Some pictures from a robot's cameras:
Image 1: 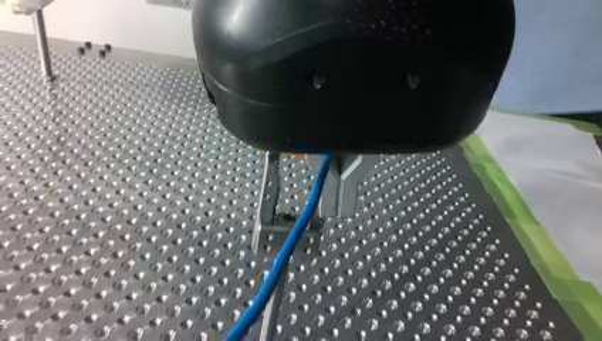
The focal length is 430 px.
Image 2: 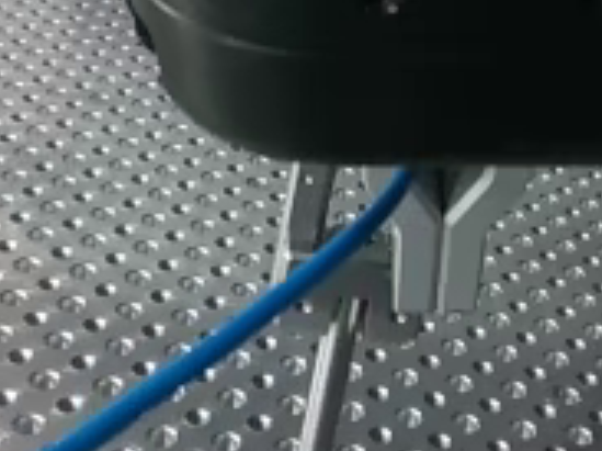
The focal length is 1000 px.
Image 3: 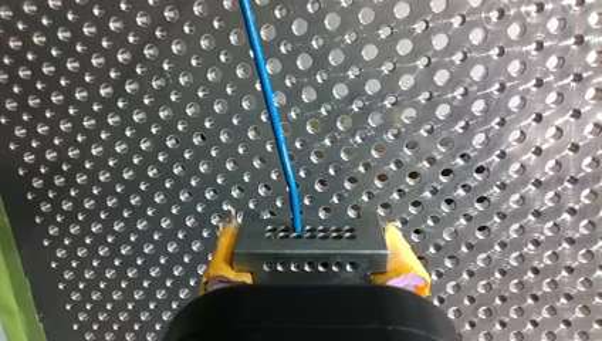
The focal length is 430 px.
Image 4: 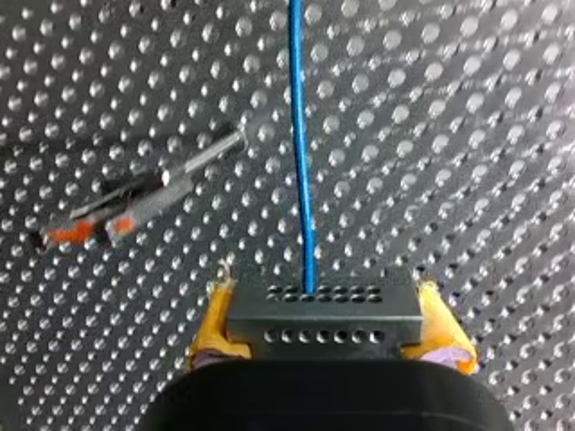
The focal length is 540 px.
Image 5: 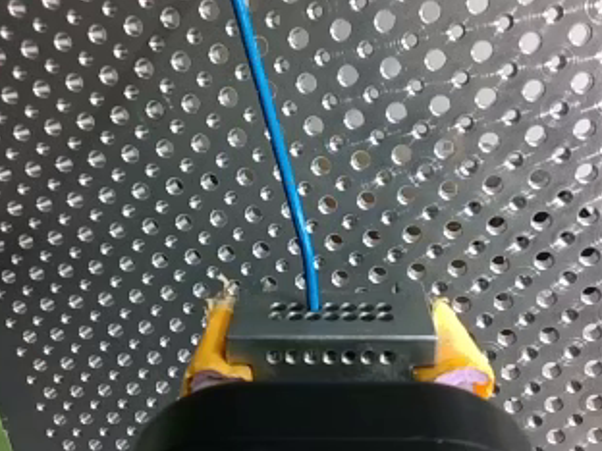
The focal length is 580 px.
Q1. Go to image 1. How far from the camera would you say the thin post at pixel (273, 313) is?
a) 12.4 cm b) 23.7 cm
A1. b

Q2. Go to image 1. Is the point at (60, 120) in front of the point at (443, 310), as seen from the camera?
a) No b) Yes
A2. a

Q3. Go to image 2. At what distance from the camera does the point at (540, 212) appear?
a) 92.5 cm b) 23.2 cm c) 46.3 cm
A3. c

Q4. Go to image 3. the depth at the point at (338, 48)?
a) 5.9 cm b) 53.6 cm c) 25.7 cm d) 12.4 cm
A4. c

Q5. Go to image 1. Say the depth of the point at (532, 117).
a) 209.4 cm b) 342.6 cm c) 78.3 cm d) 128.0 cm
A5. c

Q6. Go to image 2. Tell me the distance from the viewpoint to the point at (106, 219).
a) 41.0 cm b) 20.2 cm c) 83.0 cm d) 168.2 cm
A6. a

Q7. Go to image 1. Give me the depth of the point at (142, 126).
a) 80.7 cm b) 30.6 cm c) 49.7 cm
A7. c

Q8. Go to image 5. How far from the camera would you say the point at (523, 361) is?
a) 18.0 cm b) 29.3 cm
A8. b

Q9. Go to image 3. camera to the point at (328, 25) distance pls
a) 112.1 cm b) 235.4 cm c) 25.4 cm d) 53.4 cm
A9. c

